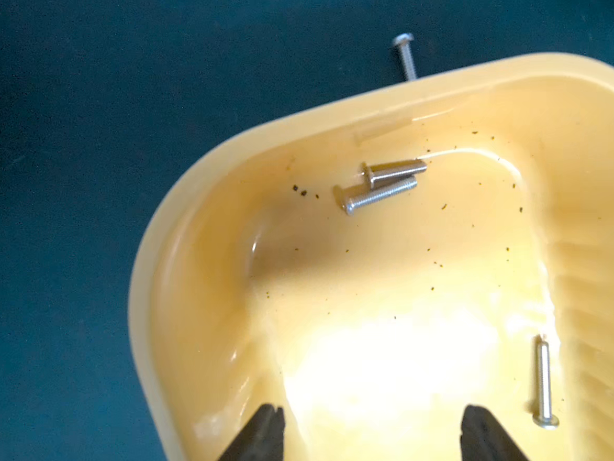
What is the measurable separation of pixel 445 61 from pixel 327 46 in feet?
0.168

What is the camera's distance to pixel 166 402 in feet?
0.334

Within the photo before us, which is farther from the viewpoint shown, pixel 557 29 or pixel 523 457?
pixel 557 29

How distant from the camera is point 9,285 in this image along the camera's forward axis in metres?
0.171

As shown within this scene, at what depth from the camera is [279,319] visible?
0.161m

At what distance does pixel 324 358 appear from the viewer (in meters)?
0.162

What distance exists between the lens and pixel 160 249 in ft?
0.331

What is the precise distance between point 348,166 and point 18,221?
0.135 metres

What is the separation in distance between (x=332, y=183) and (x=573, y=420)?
16.4 centimetres

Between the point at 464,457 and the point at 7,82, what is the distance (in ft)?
0.675

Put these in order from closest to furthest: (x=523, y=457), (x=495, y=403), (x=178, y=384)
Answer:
(x=523, y=457) < (x=178, y=384) < (x=495, y=403)

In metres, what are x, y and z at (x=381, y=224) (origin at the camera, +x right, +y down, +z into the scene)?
(0.034, -0.002, 0.153)

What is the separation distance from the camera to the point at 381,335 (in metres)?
0.159

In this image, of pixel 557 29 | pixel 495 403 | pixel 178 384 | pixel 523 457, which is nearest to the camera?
pixel 523 457

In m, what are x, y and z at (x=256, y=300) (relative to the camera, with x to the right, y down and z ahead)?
(-0.020, 0.029, 0.160)

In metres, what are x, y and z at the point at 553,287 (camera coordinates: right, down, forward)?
(0.117, 0.026, 0.149)

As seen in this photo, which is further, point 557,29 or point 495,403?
point 495,403

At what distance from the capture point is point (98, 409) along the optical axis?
6.88 inches

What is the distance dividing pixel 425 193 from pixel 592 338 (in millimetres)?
98

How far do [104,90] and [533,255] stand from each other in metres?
0.195

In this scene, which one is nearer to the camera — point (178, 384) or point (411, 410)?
point (178, 384)

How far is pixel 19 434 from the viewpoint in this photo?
0.178 metres

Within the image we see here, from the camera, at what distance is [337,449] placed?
16.7 centimetres
